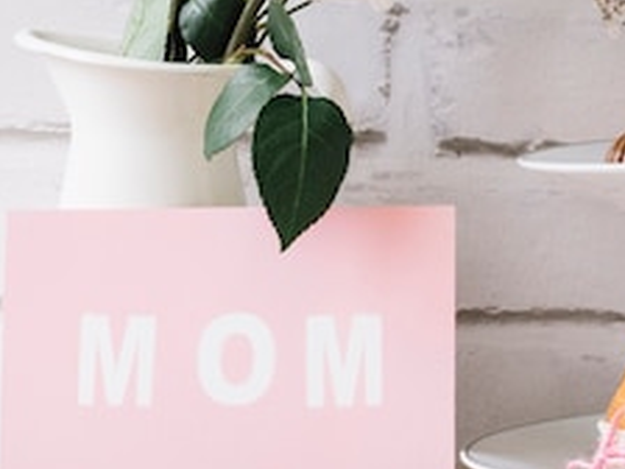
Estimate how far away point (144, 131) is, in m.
1.025
